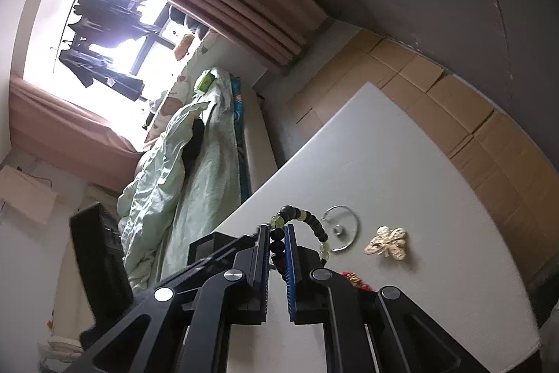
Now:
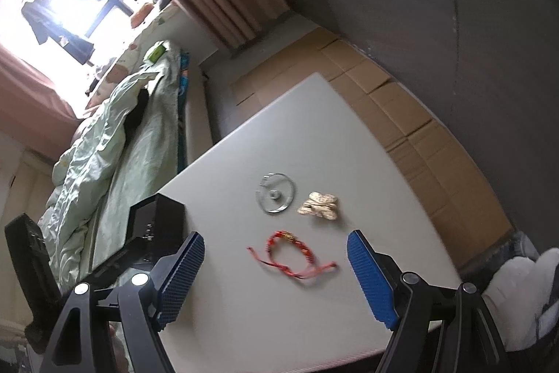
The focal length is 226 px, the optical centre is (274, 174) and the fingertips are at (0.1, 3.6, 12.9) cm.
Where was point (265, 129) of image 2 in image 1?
[321, 155]
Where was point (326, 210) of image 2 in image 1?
[394, 249]
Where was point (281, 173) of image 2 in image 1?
[344, 205]
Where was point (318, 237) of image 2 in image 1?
[386, 280]
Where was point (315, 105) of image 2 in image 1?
[369, 122]
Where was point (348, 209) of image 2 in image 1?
[418, 244]
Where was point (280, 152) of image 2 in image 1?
[340, 180]
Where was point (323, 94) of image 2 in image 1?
[377, 106]
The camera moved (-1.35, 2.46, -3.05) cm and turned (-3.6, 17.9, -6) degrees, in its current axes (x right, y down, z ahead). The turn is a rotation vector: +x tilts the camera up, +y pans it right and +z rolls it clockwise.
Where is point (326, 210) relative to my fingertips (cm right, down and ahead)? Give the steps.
Same point in image 1: (394, 249)
Lens distortion: too large to triangulate
Estimated depth ≈ 23.3 cm
Right of the camera ≈ 5.5 cm
Down from the camera ≈ 3.8 cm
Offset = (right, down, depth) - fingertips = (5.5, 3.8, 23.3) - (0.1, 3.6, 12.9) = (5.4, 0.2, 10.4) cm
If I closed now, would that point be between the fingertips? no
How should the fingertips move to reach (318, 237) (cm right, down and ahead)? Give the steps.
Same point in image 1: (386, 280)
Lens distortion: too large to triangulate
Estimated depth ≈ 22.9 cm
Right of the camera ≈ 4.6 cm
Down from the camera ≈ 6.6 cm
Offset = (right, down, depth) - fingertips = (4.6, 6.6, 22.9) - (0.1, 3.6, 12.9) = (4.5, 3.0, 10.0) cm
If I closed now, would that point be between the fingertips? no
